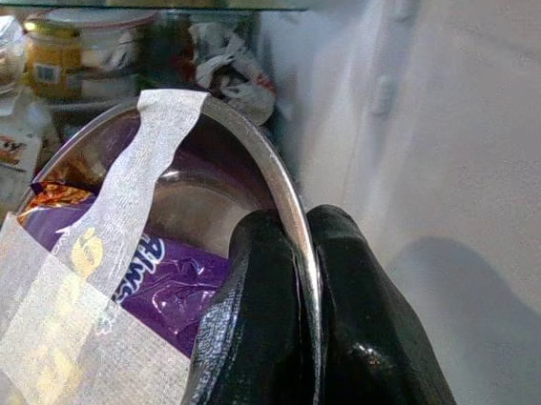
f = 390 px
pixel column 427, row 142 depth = 310 mm
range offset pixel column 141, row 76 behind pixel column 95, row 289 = 445 mm
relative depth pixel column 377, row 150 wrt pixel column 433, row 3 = 80 mm
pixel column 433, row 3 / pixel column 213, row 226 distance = 261 mm
